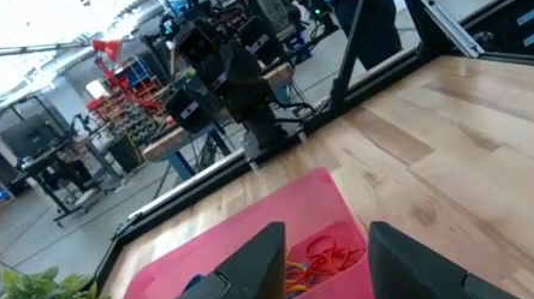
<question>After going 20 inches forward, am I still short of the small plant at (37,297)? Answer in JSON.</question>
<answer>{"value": false}</answer>
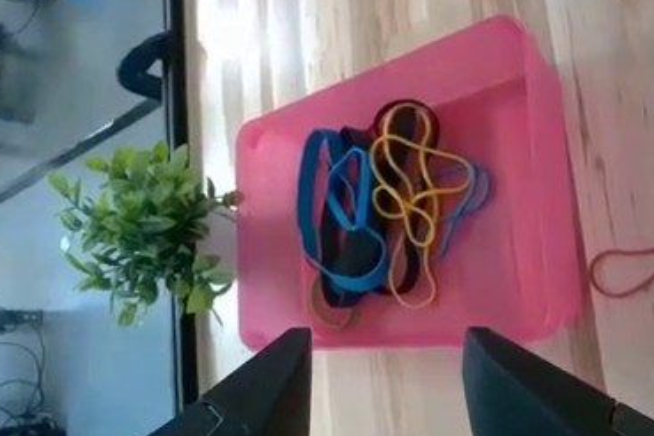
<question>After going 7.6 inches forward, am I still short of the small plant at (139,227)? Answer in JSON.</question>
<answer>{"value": true}</answer>
